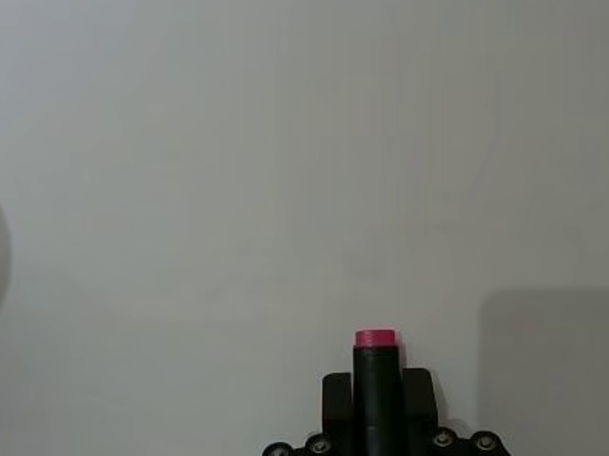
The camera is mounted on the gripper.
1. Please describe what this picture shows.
The picture shows a black gripper holding a dark cylindrical object with a pink end in front of a plain, pale grey surface, with a shadowed area at the lower right.
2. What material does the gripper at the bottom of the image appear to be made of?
The gripper appears to be made of black plastic or metal, with metal screws.
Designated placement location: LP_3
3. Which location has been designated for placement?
LP_3
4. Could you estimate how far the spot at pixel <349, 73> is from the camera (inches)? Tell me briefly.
Approximately 7.9 in.
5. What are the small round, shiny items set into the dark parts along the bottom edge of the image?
They appear to be screws or bolts fastening the gripper's parts.
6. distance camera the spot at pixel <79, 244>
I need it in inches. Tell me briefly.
Depth: 7.9 in.
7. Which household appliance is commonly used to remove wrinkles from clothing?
A clothes iron
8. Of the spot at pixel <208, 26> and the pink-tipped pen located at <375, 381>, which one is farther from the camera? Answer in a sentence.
The spot at pixel <208, 26>, it's more distant.
